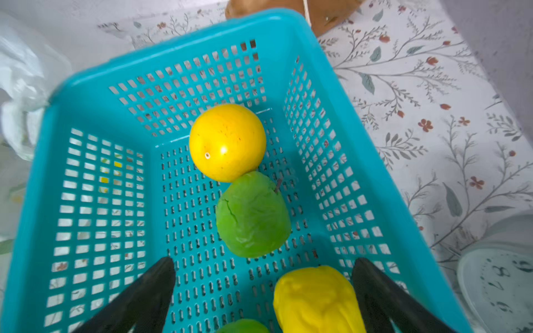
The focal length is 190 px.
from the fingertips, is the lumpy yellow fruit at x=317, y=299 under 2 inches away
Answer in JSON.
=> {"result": false}
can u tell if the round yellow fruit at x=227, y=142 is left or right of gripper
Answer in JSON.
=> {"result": "left"}
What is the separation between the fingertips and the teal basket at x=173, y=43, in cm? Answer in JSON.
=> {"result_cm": 21.3}
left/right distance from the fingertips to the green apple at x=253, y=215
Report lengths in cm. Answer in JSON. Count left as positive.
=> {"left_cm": 1.1}
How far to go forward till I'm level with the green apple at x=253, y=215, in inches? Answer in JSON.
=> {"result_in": 2.8}
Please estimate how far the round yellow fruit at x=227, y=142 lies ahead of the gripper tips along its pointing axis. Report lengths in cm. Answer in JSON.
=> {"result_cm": 12.4}
